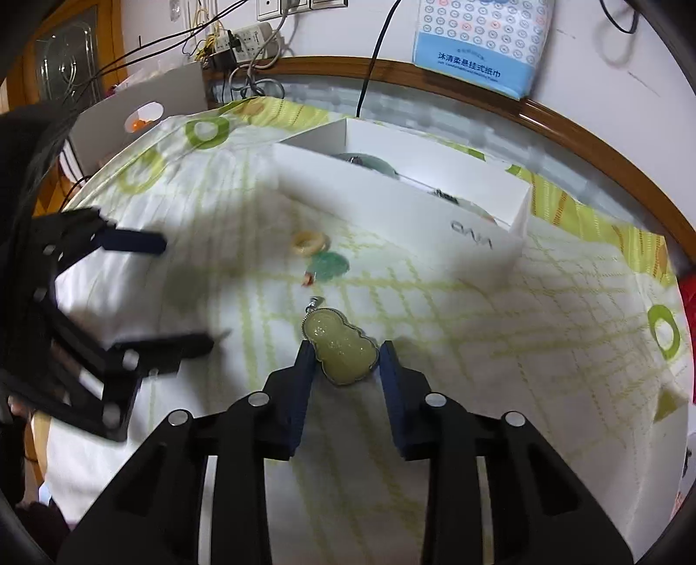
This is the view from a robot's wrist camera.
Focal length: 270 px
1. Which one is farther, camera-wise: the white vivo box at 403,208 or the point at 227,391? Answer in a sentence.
The white vivo box at 403,208 is more distant.
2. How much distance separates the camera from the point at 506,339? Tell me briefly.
Roughly 13.1 centimetres.
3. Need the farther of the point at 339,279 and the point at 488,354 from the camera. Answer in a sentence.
The point at 339,279 sits farther back.
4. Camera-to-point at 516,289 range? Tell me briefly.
Around 15.5 centimetres.
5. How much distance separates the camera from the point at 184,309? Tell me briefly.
About 14.0 centimetres.
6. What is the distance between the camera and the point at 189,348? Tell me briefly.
Somewhere near 11.1 centimetres.
